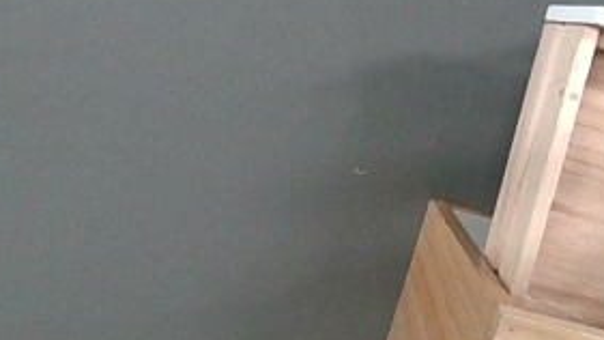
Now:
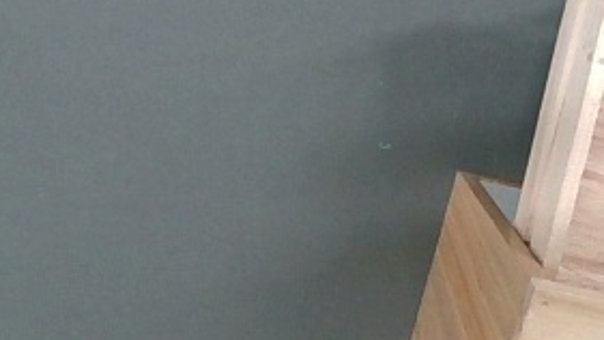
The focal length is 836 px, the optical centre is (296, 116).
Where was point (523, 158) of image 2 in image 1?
[494, 188]
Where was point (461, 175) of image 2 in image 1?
[433, 203]
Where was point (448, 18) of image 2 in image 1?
[426, 49]
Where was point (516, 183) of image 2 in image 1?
[487, 213]
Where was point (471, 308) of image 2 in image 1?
[440, 334]
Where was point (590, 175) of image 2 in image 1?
[558, 207]
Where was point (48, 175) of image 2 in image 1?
[25, 189]
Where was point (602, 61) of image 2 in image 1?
[573, 96]
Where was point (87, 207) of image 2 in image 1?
[62, 222]
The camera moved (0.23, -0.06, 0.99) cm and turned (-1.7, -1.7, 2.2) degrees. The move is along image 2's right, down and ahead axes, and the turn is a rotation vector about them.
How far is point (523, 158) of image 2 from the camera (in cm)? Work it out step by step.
In image 1: (494, 188)
Lens distortion: small
Corrected for the turn = (494, 188) rotated by (1.7, 1.7, -2.2) degrees = (522, 155)
Disparity in y = 155 − 158 = -3 px, too small to triangulate
Estimated depth ≈ 59.7 cm
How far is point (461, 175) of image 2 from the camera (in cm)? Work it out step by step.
In image 1: (433, 203)
Lens distortion: small
Corrected for the turn = (433, 203) rotated by (1.7, 1.7, -2.2) degrees = (461, 173)
Disparity in y = 173 − 175 = -2 px, too small to triangulate
Estimated depth ≈ 59.4 cm
